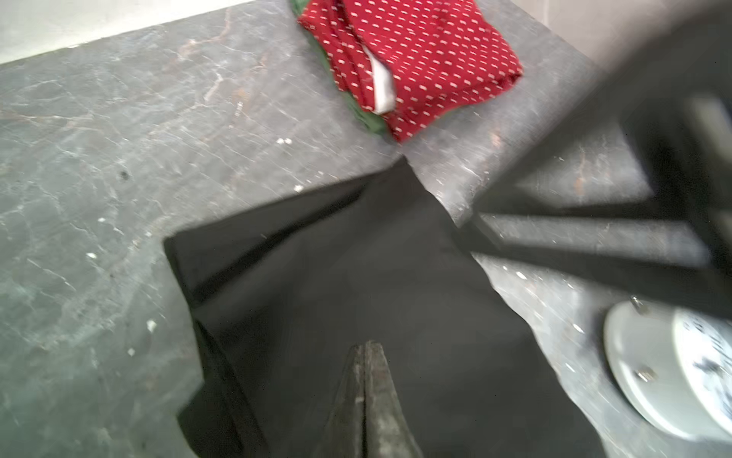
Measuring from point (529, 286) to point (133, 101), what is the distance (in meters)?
0.404

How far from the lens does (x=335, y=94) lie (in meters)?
0.288

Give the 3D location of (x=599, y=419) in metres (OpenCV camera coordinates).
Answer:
(0.172, 0.137, 0.187)

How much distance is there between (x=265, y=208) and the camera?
0.215 metres

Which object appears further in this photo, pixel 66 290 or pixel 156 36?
pixel 156 36

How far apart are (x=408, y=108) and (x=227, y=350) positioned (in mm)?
238

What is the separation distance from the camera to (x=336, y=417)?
0.219ft

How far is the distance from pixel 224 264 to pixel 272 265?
0.035m

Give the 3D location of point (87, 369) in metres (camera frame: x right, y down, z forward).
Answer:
(-0.173, 0.088, 0.159)

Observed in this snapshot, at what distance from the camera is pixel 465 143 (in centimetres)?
28.6

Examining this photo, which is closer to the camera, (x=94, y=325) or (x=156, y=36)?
(x=94, y=325)

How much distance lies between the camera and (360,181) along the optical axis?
0.790 ft

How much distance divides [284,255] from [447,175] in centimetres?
17.5

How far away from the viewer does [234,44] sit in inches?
11.84

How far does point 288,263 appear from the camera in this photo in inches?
7.53

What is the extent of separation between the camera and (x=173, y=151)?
0.758 ft

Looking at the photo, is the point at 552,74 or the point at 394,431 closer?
the point at 394,431
